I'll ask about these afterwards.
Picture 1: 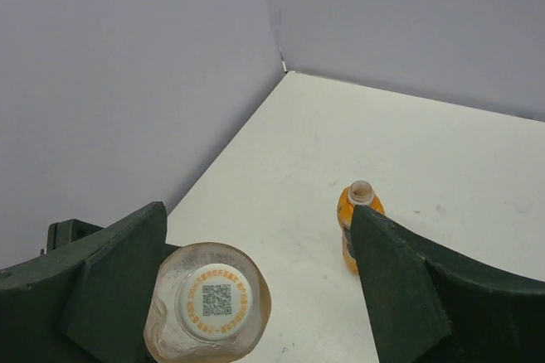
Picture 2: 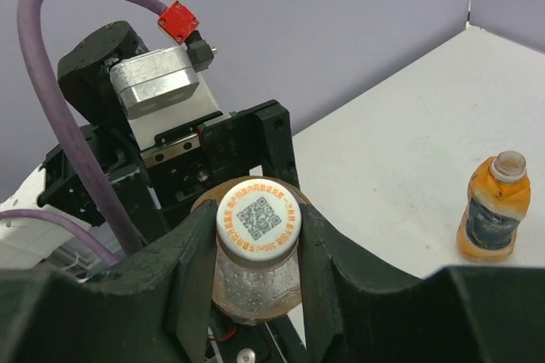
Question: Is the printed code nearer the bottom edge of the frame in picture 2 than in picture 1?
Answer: no

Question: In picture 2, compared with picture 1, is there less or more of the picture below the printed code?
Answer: more

